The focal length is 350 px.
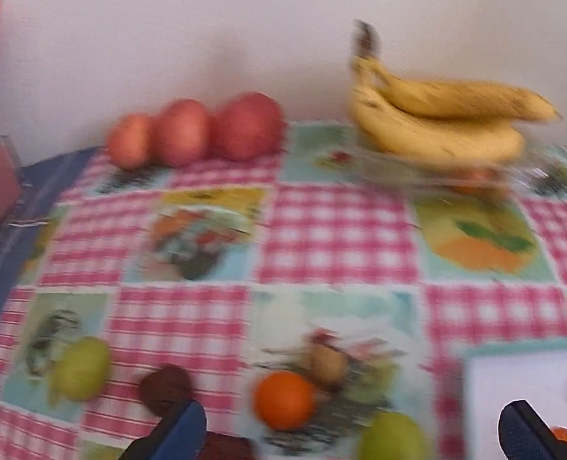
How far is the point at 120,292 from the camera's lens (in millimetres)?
275

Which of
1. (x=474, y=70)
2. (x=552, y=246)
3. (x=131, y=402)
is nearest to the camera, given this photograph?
(x=131, y=402)

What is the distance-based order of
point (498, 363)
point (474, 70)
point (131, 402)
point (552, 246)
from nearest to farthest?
1. point (498, 363)
2. point (131, 402)
3. point (552, 246)
4. point (474, 70)

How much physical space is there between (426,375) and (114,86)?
50.4 centimetres

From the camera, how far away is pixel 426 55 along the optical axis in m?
0.349

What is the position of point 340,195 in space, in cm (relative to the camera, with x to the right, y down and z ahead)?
(5.1, -3.2, 32.0)

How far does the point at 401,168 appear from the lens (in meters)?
0.271

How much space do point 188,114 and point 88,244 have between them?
16.8cm

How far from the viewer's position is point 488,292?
0.222 meters

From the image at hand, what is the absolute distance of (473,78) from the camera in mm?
350

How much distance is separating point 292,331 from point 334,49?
12.37 inches

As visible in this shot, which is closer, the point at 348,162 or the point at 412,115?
the point at 412,115

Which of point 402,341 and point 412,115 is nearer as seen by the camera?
point 402,341

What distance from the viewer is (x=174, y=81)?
421 mm

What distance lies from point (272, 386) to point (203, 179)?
0.249m

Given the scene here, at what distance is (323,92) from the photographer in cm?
40.5

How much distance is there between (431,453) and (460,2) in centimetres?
42.5

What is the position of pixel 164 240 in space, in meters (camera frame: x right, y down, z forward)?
(-0.107, 0.006, 0.306)

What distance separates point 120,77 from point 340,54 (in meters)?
0.290

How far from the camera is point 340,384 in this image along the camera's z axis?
0.656 feet

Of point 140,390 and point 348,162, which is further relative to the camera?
point 348,162

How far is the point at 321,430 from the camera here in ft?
0.595

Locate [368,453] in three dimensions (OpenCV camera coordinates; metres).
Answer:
(0.039, 0.109, 0.145)
